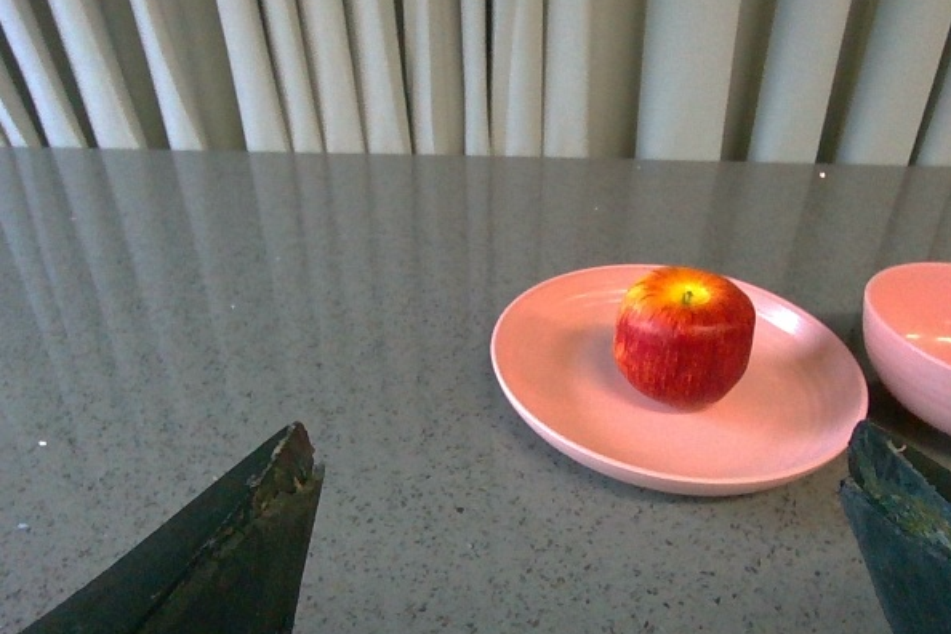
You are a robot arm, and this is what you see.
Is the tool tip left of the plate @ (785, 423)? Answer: yep
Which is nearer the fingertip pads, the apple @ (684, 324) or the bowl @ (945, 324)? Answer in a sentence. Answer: Given the apple @ (684, 324) and the bowl @ (945, 324), the closer one to the gripper is the apple.
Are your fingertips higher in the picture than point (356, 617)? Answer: Yep.
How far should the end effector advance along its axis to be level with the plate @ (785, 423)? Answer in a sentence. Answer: Counting only the direction the gripper points, the plate @ (785, 423) is ahead of the jaw tips by 17.5 cm.
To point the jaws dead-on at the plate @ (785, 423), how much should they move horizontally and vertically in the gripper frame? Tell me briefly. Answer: Shift 13.3 cm right and 15.2 cm down.
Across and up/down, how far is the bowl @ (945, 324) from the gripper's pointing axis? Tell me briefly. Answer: Move the gripper 25.0 cm right and 13.4 cm down.
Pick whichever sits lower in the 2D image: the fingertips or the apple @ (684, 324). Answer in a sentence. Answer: The fingertips are lower in the 2D image.
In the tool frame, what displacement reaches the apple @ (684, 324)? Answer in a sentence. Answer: It's 7.3 cm right, 9.3 cm down and 17.8 cm forward in the gripper's frame.
